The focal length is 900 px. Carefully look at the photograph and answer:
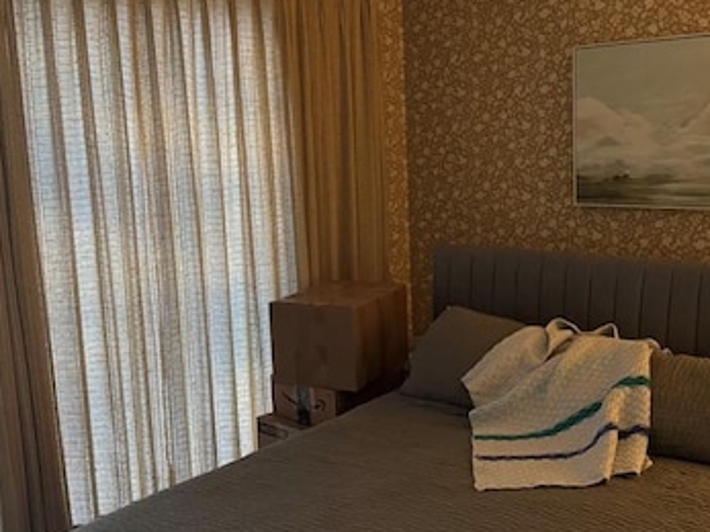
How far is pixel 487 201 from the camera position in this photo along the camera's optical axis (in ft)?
12.8

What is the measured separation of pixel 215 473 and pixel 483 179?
6.00 feet

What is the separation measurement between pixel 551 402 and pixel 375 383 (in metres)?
0.92

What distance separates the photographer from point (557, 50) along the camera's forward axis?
11.7 ft

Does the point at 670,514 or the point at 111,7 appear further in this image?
the point at 111,7

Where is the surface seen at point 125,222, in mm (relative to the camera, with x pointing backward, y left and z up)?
(-3202, 792, 153)

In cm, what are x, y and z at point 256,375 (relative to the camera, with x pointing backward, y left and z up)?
(-369, 39, -44)

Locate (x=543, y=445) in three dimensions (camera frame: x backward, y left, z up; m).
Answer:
(-2.69, -0.57, -0.54)

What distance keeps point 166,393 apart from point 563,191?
1.75 m

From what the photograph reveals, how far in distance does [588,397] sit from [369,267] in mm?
1441

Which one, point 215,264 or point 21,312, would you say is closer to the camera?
point 21,312

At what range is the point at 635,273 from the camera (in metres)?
3.26

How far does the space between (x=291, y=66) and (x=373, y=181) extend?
2.07ft

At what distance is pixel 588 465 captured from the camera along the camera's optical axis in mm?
2547

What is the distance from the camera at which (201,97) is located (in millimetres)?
3414

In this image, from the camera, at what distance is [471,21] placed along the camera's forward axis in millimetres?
3821

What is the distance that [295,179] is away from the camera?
3.68m

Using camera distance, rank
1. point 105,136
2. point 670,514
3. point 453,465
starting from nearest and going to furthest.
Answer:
point 670,514
point 453,465
point 105,136

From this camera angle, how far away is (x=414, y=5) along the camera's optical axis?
4.02 metres

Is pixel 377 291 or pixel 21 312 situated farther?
pixel 377 291

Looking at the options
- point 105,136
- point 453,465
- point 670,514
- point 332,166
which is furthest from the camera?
point 332,166

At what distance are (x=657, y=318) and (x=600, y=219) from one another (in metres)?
0.53

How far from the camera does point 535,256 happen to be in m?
3.55
